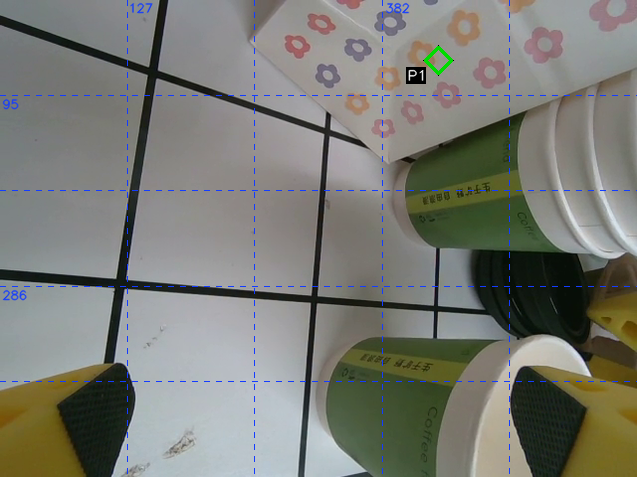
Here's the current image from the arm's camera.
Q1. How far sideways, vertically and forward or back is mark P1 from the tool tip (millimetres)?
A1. right: 55, up: 67, forward: 133

